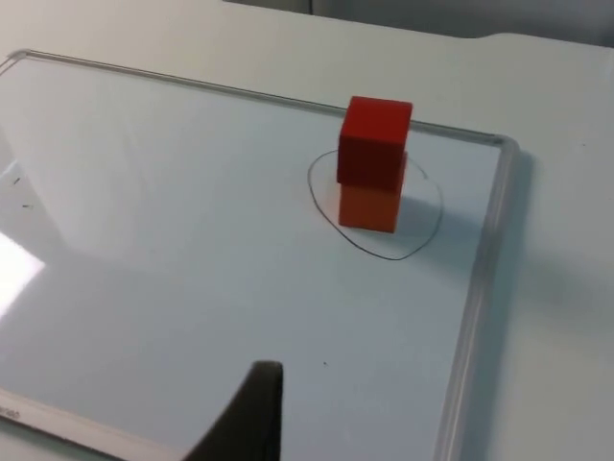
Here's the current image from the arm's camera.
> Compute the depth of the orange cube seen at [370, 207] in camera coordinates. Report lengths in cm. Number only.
47.8
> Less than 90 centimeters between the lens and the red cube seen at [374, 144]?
Yes
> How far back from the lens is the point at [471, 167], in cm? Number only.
55.2
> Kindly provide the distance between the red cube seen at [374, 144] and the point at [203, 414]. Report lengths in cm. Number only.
22.4
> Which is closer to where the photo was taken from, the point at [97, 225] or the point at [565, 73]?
point at [97, 225]
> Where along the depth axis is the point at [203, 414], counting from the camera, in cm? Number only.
39.7
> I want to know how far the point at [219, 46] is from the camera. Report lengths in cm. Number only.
71.5
